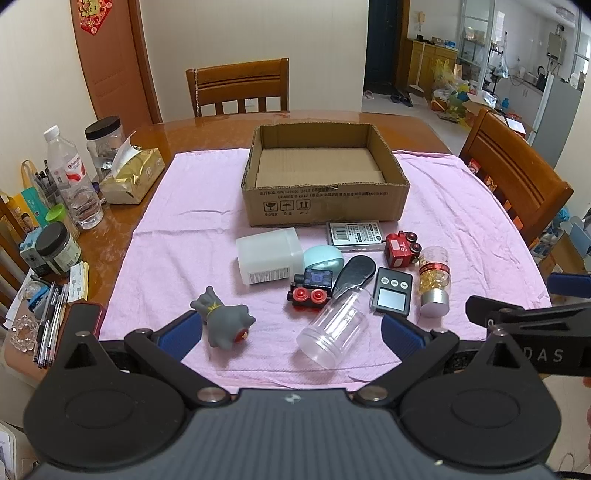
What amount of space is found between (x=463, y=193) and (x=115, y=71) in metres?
2.111

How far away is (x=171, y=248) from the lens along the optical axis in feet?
1.326

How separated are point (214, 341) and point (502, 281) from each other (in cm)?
43.2

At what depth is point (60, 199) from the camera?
0.385 meters

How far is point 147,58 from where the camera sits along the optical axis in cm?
163.2

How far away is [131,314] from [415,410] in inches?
14.86

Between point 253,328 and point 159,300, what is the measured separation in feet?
0.463

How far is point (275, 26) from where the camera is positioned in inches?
61.54

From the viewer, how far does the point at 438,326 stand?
0.311 metres

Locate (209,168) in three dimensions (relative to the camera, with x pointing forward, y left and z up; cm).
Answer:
(55.5, 17.7, 17.3)

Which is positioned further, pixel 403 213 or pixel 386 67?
pixel 386 67

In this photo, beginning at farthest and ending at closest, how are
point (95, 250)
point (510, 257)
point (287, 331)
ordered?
point (95, 250) > point (510, 257) > point (287, 331)

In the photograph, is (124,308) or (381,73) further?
(381,73)

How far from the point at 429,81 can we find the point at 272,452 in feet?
14.047

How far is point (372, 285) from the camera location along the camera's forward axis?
0.358 m

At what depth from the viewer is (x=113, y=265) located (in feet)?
1.262

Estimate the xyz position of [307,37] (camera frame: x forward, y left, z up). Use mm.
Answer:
(1639, -111, 1607)

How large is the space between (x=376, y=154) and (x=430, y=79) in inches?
147.19

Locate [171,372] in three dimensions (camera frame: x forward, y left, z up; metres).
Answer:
(0.067, 0.034, -0.035)

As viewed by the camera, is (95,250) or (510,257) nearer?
(510,257)

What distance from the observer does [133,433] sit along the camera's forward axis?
0.040m

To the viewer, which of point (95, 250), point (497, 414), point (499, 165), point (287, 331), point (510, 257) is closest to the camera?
point (497, 414)

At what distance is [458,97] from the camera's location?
2.624 m
